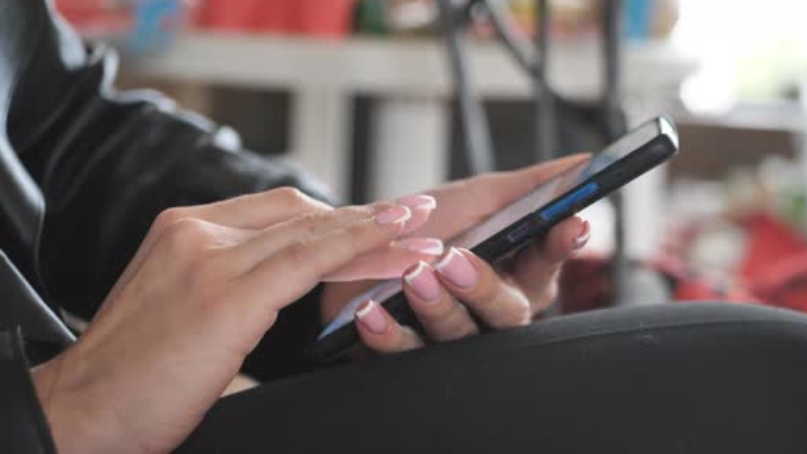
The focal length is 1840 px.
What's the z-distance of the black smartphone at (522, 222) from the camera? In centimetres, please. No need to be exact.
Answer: 62 centimetres
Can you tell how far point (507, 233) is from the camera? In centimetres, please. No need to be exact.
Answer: 63 centimetres
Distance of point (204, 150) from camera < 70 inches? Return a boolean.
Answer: true
